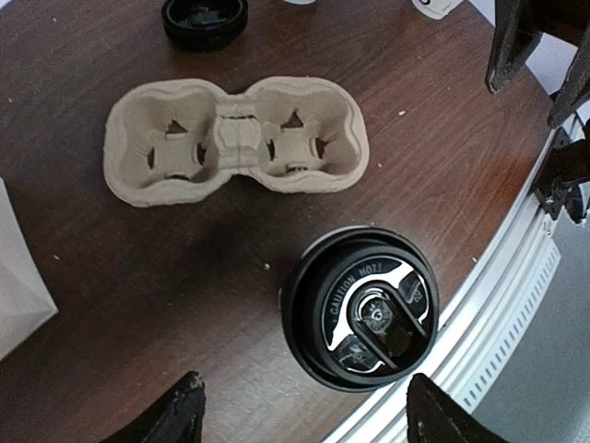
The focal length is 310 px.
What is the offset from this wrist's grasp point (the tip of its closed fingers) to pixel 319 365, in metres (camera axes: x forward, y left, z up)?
(0.046, -0.007, -0.011)

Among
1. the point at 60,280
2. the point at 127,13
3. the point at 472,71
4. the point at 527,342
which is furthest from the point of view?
the point at 472,71

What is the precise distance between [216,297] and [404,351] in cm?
16.0

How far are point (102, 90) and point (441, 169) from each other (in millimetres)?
373

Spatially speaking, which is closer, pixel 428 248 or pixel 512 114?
pixel 428 248

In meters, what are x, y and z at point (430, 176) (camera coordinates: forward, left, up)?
(0.316, -0.138, 0.059)

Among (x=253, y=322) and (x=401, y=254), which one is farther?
(x=253, y=322)

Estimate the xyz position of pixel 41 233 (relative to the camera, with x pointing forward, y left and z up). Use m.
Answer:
(0.216, 0.242, -0.003)

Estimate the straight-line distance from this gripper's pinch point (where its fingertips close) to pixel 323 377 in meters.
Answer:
0.053

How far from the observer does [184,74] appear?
0.271 meters

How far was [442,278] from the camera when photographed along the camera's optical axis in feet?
0.985

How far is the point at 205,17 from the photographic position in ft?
0.866

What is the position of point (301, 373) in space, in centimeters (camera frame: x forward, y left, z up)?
(25.3, 0.1, -12.5)

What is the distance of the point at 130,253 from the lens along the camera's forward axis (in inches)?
9.27

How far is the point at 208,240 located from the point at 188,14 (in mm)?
245

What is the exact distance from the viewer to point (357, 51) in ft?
1.061

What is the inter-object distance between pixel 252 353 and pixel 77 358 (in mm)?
161

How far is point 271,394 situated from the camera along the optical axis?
0.244 metres

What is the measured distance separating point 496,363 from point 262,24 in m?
0.482

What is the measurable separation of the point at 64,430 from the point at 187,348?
16.4cm

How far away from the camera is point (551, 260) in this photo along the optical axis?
0.347 metres

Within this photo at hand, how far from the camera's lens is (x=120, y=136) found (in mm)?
208

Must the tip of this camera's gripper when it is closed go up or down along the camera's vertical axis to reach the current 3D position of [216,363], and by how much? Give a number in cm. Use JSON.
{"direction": "down", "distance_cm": 5.8}

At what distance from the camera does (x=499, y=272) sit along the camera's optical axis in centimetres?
32.0

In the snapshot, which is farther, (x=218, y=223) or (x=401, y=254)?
(x=218, y=223)

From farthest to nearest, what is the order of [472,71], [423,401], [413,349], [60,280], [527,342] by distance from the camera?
[472,71]
[527,342]
[60,280]
[413,349]
[423,401]

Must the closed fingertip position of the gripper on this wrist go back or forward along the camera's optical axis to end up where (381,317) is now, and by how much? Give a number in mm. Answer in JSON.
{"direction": "forward", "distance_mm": 53}
